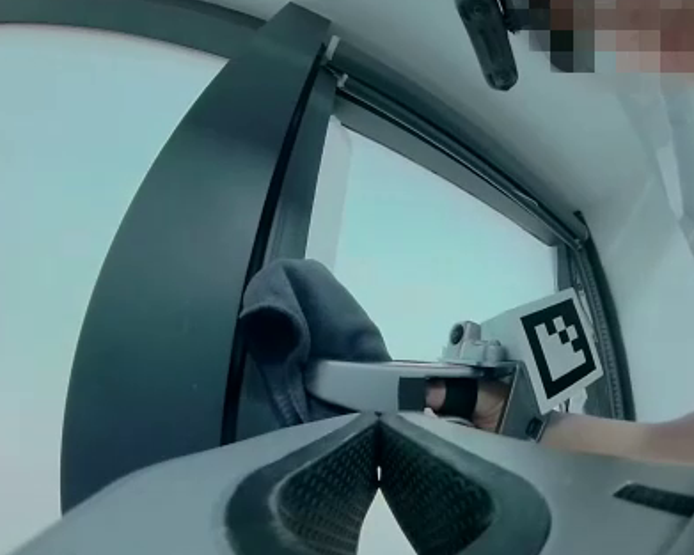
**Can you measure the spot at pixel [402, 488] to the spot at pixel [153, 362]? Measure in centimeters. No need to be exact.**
roughly 13 cm

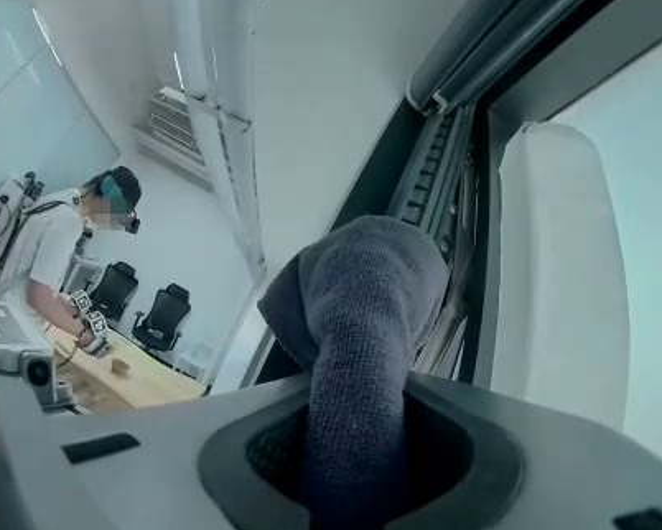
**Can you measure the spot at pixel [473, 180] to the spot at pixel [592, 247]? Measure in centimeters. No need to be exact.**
roughly 11 cm

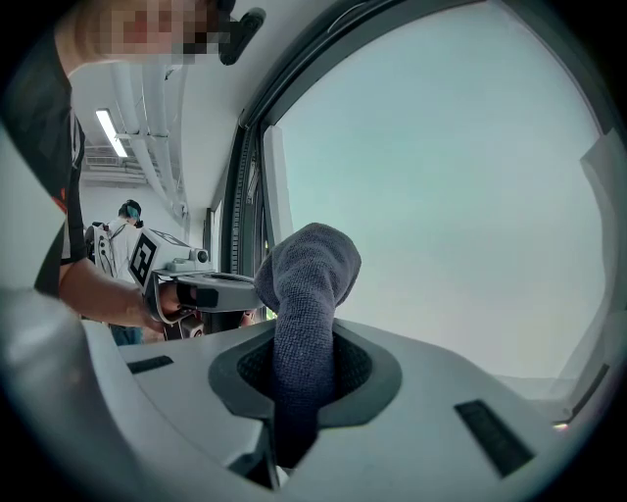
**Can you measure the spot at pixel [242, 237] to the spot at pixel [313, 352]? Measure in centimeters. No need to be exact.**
roughly 42 cm

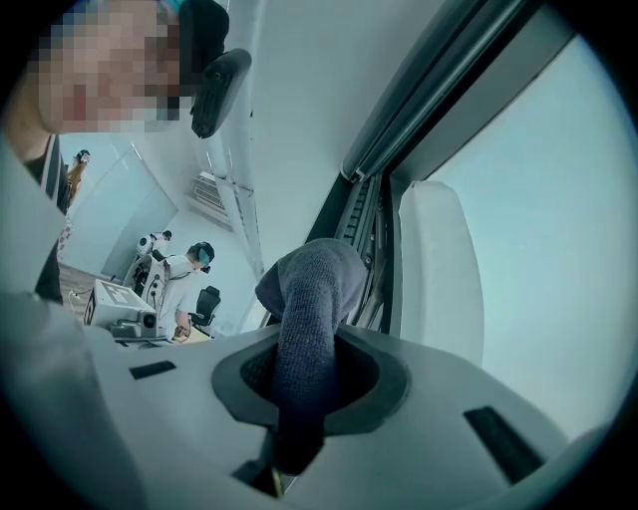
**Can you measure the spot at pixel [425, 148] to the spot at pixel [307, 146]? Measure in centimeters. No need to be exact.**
roughly 26 cm

